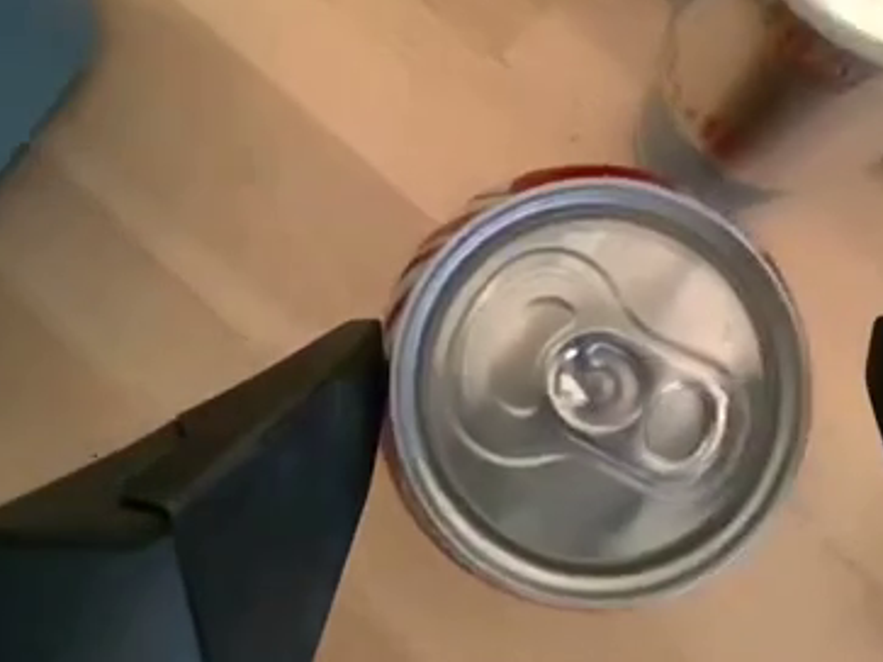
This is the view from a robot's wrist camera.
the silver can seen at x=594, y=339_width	5.5 cm.
